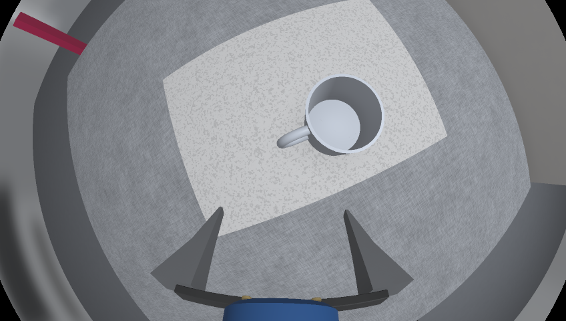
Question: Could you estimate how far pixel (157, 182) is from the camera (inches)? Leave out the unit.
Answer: 10.9

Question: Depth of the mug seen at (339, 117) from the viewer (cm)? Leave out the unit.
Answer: 24.4

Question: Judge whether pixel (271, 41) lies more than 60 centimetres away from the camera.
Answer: no

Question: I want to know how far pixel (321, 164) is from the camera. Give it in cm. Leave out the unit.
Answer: 25.0

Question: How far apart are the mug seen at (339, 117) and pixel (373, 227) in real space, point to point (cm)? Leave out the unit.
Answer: 16.3

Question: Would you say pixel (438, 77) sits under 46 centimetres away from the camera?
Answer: yes

